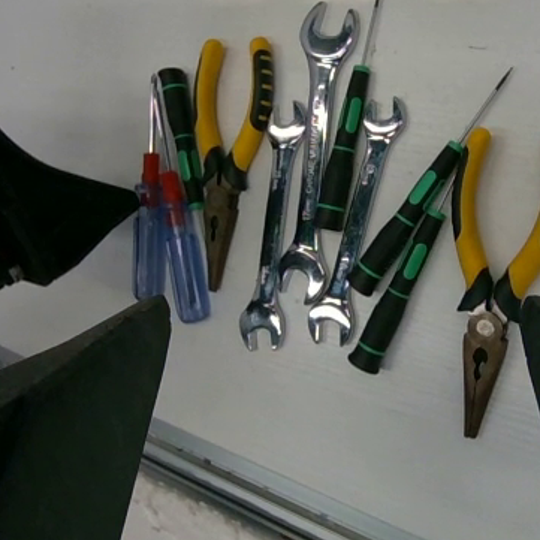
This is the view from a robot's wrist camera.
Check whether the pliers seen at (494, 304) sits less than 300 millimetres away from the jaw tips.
Yes

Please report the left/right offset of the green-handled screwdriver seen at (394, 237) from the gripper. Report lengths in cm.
Right 2.8 centimetres

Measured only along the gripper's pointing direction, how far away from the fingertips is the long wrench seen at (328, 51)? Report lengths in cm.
23.4 centimetres

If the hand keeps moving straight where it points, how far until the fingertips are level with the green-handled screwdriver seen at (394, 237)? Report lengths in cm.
12.9 centimetres

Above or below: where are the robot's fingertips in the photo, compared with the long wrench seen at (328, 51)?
Below

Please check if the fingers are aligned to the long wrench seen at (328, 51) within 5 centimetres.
No

